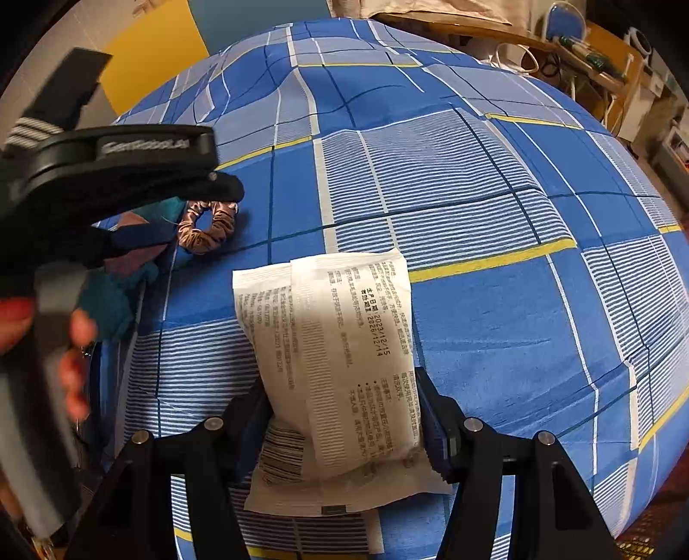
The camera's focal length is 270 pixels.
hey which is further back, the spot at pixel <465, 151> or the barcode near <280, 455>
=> spot at pixel <465, 151>
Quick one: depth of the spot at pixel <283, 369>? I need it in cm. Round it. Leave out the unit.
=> 10
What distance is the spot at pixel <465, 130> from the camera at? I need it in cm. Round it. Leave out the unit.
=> 18
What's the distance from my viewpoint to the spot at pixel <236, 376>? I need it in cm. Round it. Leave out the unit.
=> 14
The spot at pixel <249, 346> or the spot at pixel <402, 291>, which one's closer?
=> spot at pixel <402, 291>
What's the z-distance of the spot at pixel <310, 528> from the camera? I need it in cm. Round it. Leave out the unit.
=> 10
